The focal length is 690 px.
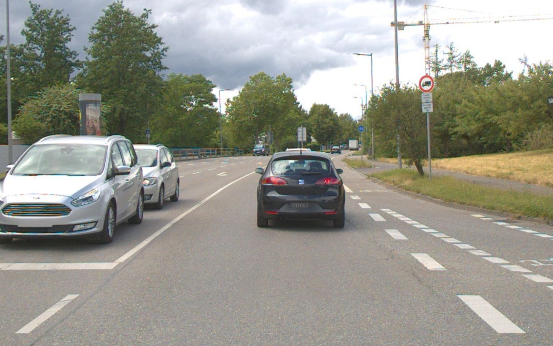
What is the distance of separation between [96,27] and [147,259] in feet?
201

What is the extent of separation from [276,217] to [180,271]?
4.03m

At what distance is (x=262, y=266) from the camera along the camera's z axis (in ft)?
29.8

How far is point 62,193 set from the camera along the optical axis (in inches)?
413

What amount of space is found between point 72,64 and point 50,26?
433 centimetres

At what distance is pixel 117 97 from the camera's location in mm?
67265

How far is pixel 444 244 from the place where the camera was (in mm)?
11185

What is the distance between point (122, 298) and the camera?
7077mm

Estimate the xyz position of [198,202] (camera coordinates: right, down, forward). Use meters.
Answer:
(-2.21, 0.79, 19.63)

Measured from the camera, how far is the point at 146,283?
7.84 meters

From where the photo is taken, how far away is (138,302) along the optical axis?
6.98 m

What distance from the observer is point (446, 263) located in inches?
366

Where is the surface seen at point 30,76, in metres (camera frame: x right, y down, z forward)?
(-25.96, -9.68, 73.06)

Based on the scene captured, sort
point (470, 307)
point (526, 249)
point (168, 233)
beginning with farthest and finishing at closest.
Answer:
1. point (168, 233)
2. point (526, 249)
3. point (470, 307)

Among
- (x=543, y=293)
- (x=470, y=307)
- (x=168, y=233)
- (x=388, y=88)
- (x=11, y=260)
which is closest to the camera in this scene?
(x=470, y=307)

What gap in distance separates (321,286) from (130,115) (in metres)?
59.2

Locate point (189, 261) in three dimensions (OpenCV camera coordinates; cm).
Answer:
(-117, 114, 935)

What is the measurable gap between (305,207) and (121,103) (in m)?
55.7

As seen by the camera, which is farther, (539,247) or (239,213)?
(239,213)

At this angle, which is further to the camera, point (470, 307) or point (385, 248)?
point (385, 248)

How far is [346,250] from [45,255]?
4.39 metres

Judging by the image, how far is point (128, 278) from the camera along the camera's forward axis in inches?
325

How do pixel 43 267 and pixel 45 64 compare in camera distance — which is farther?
pixel 45 64
